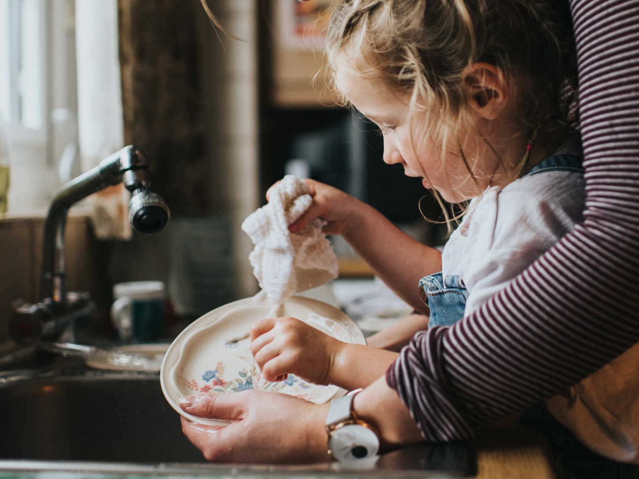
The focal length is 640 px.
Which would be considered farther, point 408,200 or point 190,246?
point 408,200

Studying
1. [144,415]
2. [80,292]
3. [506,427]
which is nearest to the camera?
[506,427]

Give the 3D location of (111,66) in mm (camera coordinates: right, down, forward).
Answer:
(-597, -497, 1874)

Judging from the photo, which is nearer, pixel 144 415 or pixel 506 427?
pixel 506 427

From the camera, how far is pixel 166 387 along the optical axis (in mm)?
796

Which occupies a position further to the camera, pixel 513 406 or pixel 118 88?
pixel 118 88

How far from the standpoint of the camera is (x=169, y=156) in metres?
2.42

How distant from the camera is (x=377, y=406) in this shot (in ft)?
1.80

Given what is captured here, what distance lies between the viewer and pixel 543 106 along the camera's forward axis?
26.4 inches

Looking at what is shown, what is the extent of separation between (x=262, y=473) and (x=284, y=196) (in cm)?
44

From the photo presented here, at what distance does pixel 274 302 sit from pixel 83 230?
3.05 feet

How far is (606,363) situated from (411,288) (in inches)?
18.5

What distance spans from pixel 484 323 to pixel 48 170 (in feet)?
5.03

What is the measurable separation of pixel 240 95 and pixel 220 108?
10 cm

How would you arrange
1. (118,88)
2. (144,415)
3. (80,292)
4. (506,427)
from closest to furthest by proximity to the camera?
(506,427) → (144,415) → (80,292) → (118,88)

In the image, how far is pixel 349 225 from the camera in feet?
3.12

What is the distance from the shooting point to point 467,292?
27.2 inches

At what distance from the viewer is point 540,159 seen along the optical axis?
2.33ft

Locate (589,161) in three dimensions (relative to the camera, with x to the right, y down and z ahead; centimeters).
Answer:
(22, -6, 50)

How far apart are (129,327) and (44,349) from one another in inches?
11.5

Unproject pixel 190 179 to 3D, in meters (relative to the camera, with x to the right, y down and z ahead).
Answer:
(-0.51, -0.24, 2.59)

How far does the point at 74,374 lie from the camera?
108 centimetres

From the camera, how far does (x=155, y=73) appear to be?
2224 millimetres
